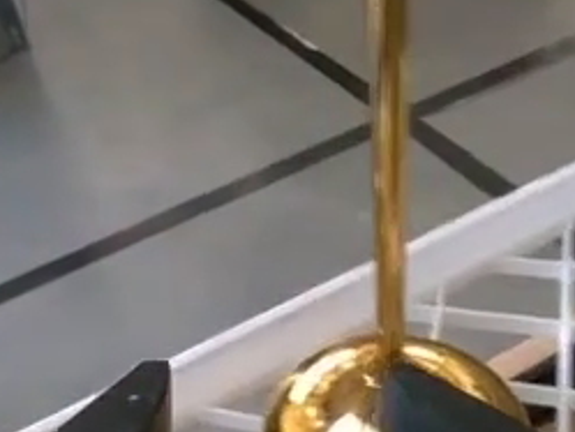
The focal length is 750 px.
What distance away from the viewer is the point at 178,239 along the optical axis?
1867 millimetres

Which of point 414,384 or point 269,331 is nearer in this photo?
point 414,384

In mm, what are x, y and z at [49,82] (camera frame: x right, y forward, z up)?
(-835, 2587, 467)

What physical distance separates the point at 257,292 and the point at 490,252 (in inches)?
57.44

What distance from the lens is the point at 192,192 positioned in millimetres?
2008

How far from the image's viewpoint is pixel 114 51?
270.9 cm

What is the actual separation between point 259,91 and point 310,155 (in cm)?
39.8

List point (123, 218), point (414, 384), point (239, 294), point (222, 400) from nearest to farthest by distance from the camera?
point (414, 384) < point (222, 400) < point (239, 294) < point (123, 218)

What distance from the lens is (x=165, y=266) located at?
1.795 m

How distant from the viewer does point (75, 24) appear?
292.0cm

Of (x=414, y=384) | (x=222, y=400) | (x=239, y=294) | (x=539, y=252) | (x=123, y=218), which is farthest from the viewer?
(x=123, y=218)

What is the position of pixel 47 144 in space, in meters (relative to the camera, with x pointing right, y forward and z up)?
(-0.748, 2.285, 0.222)

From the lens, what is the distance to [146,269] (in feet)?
5.889

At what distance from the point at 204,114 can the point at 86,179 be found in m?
0.422

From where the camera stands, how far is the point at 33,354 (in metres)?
1.617

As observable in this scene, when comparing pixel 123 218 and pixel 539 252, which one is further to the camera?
pixel 123 218

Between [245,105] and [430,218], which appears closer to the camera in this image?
[430,218]

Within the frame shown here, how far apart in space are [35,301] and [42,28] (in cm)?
154.1

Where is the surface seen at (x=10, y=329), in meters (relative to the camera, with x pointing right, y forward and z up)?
(-0.652, 1.685, -0.264)

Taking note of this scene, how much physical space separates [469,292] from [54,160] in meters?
2.122

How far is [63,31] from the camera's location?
2.896m

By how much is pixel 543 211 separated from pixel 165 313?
1477mm

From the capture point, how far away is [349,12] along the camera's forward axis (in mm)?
2685
